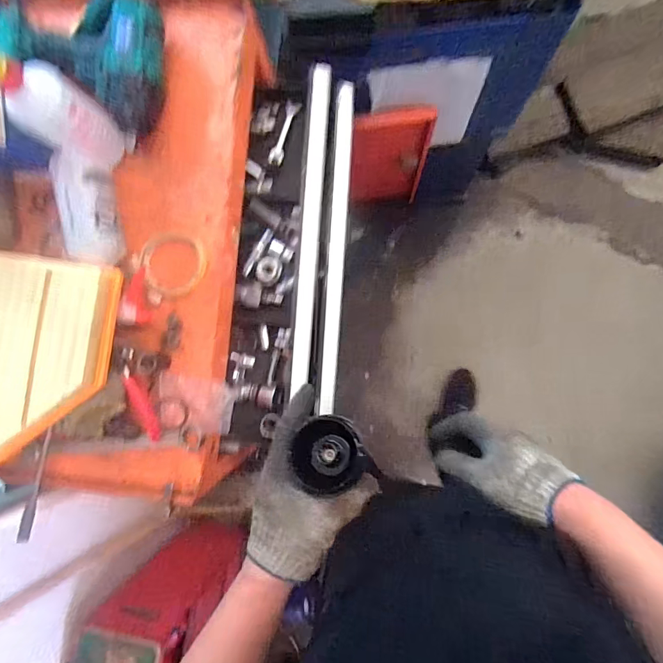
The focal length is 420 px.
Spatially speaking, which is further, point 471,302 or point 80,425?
point 471,302

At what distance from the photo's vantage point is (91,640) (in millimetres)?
937

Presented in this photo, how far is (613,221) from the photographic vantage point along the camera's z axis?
145.2cm

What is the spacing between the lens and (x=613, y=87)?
1341 mm

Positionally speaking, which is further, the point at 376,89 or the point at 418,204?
the point at 418,204

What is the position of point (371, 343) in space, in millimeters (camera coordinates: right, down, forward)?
(149, 44, 1550)

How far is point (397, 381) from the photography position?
1.57m

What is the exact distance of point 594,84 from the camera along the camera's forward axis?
1335mm

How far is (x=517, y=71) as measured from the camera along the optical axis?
76.2cm

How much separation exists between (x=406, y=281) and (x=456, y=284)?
193 mm

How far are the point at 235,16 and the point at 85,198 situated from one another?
0.31 meters

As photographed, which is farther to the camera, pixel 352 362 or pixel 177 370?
pixel 352 362

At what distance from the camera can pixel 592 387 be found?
1590 millimetres

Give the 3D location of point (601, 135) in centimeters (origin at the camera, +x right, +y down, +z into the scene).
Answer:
(90.4, -65.7, 139.5)

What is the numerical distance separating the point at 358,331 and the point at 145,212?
1.04 m

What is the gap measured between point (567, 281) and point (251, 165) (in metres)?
1.32

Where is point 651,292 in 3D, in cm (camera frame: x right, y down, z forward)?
(113.2, -13.7, 147.5)

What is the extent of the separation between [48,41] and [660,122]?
1704 mm

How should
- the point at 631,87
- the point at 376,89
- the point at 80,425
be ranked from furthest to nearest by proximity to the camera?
1. the point at 631,87
2. the point at 376,89
3. the point at 80,425

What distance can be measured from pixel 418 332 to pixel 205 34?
47.48 inches

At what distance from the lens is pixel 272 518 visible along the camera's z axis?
39.1cm

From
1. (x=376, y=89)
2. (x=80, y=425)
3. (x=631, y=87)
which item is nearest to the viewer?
(x=80, y=425)

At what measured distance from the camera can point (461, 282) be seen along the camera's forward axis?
5.078 ft
